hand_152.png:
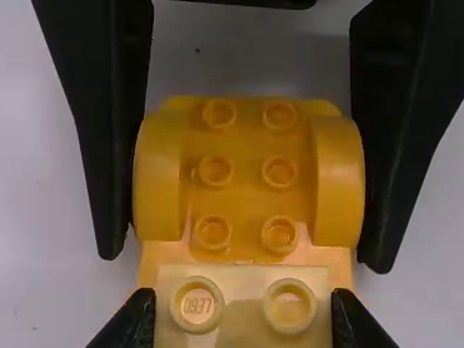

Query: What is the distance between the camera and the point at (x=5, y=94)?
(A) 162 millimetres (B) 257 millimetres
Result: A
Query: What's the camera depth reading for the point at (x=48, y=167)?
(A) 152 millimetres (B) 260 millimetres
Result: A
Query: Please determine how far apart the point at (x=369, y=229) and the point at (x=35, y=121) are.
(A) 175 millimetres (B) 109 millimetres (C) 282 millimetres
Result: B
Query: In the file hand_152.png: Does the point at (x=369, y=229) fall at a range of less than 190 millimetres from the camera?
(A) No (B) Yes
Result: B
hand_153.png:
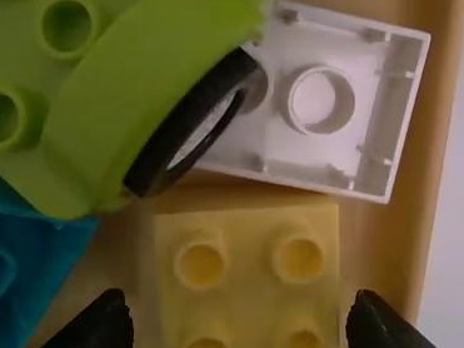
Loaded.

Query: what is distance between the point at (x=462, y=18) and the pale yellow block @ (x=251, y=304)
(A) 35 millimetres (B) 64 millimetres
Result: B
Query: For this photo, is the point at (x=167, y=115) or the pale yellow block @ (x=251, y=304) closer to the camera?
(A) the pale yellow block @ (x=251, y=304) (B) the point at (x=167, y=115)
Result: B
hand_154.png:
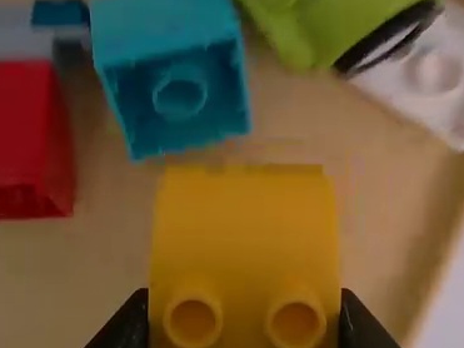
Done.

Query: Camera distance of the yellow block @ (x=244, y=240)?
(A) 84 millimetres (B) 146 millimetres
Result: A
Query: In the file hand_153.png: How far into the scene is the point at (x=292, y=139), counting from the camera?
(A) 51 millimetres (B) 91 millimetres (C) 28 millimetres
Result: B
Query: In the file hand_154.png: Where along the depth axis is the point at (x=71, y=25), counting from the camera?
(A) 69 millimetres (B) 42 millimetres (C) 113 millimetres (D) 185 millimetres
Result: C
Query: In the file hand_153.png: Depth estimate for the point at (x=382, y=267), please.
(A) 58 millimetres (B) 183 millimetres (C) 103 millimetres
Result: C
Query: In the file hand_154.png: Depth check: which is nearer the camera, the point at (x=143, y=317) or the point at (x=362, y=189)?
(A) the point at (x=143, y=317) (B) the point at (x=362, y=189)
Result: A
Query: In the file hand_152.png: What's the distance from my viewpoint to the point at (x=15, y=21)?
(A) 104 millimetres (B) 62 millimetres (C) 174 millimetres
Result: C
